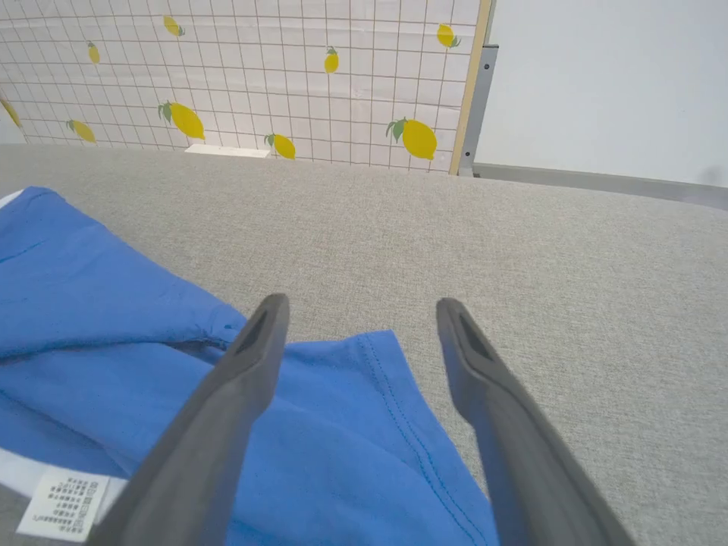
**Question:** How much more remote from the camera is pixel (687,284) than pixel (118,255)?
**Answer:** Approx. 0.049 m.

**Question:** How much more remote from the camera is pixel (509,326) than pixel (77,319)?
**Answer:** Approx. 0.048 m.

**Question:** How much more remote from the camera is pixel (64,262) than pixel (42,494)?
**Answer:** Approx. 0.073 m.

